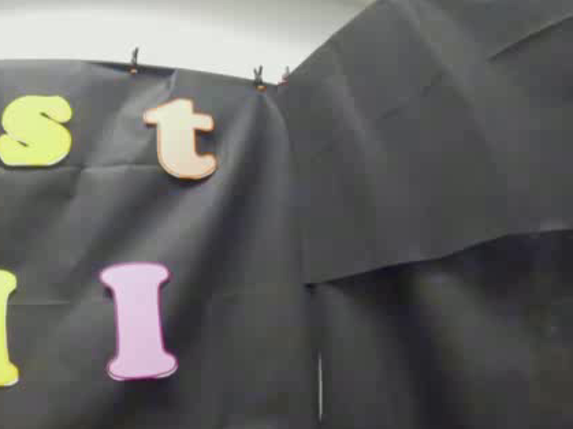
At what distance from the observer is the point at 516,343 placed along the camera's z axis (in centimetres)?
71.1

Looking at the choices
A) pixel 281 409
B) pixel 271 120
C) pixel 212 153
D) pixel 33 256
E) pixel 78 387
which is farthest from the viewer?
pixel 271 120

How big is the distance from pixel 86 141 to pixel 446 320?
101.1cm

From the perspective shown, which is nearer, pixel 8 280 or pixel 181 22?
pixel 8 280

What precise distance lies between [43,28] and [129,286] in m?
1.040

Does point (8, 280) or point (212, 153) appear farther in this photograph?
point (212, 153)

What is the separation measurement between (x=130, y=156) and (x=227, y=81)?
0.495m

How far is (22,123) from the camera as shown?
3.366ft

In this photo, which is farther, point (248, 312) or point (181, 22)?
point (181, 22)

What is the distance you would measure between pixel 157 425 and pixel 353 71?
1.151 meters

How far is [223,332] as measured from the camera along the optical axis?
41.88 inches

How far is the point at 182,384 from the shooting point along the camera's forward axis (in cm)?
95.9

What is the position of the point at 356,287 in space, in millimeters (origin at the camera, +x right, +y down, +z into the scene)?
(177, 195, 1084)

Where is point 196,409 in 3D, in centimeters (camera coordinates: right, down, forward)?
(-20.1, 53.0, 95.1)

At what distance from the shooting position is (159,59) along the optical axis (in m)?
1.368

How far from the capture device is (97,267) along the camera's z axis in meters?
0.984

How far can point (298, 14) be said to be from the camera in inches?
75.00

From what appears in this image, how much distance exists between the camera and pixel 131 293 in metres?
0.978

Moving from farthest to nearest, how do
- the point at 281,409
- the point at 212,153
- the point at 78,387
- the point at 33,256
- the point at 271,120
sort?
the point at 271,120, the point at 212,153, the point at 281,409, the point at 33,256, the point at 78,387

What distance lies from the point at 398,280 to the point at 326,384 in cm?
37.5

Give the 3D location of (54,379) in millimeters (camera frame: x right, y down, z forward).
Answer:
(-507, 407, 811)

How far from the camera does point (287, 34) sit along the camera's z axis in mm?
1780

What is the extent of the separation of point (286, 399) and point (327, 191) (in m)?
0.628
